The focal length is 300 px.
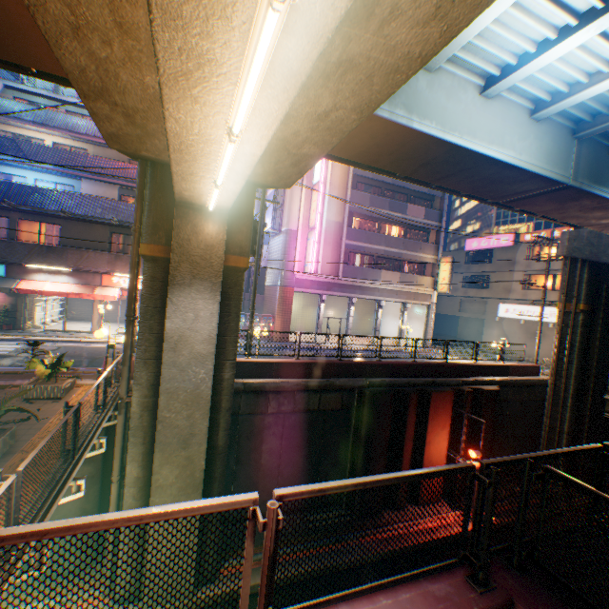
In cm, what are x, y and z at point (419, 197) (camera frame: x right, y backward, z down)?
(1120, -2973, -1045)

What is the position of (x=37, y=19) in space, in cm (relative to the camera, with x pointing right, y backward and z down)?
(-315, -359, -336)

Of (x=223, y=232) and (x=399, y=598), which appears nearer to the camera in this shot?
(x=399, y=598)

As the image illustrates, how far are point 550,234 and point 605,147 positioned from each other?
13.7 meters

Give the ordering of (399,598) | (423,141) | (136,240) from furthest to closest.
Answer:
1. (136,240)
2. (423,141)
3. (399,598)

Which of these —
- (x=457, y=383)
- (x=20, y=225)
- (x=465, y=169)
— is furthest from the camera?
(x=20, y=225)

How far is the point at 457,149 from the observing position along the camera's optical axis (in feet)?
23.6

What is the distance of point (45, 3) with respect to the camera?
11.0 ft

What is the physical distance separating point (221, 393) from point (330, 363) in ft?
19.1

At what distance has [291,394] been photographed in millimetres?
13547

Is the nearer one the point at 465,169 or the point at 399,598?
the point at 399,598

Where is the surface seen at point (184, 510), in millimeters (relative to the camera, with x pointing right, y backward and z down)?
(-929, -2350, 1590)

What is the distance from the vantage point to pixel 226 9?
2.52 meters

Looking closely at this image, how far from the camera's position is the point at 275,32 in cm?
265

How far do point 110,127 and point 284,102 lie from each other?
14.7 feet

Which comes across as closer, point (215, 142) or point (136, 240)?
point (215, 142)

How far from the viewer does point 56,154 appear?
20.0 m

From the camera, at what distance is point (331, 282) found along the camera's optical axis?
2558cm

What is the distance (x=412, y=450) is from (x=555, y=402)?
9.70 m

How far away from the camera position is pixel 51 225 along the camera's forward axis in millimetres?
19297

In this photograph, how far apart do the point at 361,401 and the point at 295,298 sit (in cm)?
1916

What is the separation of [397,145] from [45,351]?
11203mm

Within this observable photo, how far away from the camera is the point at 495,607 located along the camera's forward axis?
10.3 ft
